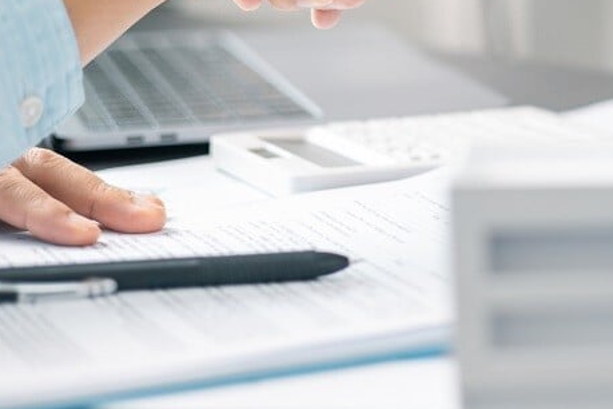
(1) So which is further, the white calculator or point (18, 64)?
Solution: white calculator
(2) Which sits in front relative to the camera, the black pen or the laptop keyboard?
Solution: black pen
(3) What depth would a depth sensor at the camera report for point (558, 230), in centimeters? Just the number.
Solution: 62.2
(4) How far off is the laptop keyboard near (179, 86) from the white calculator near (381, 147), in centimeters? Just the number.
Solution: 17.8
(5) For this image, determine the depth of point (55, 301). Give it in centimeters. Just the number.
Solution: 74.3
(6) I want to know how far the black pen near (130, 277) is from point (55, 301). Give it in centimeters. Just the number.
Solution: 2.4
